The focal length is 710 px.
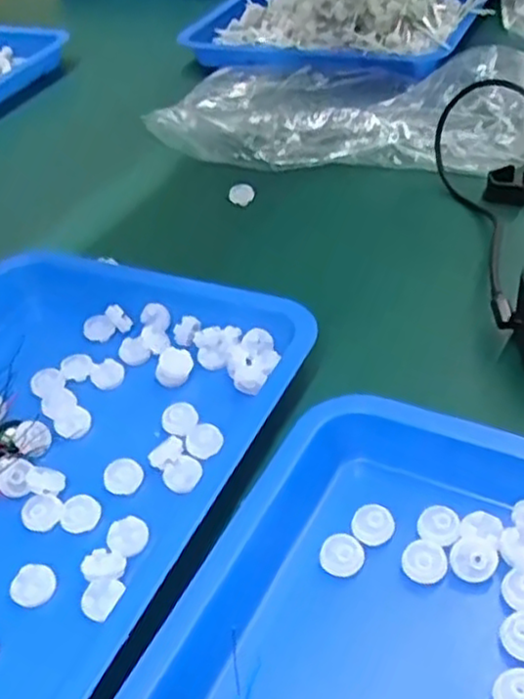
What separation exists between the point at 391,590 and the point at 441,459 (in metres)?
0.074

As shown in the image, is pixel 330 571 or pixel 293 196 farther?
pixel 293 196

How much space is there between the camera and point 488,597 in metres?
0.325

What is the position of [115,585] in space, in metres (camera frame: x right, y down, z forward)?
(-0.071, 0.115, 0.346)

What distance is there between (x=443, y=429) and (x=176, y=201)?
34.8 centimetres

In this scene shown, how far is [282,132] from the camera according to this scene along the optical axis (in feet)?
2.171

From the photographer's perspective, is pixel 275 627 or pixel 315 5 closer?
pixel 275 627

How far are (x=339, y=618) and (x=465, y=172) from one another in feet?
1.385

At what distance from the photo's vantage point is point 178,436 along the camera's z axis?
1.360 feet

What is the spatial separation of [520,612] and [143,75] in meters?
1.233

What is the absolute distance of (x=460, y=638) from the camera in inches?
12.37

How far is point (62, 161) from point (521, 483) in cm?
55.3

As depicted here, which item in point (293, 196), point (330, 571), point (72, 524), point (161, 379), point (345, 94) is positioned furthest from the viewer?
point (345, 94)

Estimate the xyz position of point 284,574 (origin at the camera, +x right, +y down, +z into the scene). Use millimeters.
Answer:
(11, 110, 343)

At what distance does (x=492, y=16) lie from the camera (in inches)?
32.28

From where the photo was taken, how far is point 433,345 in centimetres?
51.0

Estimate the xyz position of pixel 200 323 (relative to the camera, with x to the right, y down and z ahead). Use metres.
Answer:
(-0.040, -0.017, 0.478)

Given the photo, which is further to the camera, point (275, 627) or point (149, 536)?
point (149, 536)

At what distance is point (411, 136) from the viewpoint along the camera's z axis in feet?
2.079

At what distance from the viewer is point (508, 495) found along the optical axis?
355mm

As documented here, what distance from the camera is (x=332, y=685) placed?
0.307m

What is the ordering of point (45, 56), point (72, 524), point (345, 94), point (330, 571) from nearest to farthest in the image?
point (330, 571)
point (72, 524)
point (345, 94)
point (45, 56)

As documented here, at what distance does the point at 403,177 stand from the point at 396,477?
32.9cm
